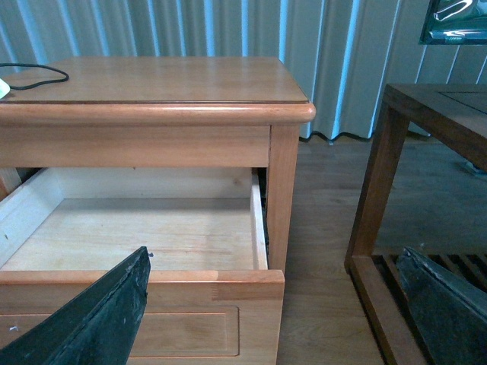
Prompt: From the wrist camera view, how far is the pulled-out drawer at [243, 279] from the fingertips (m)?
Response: I'd put it at 0.159 m.

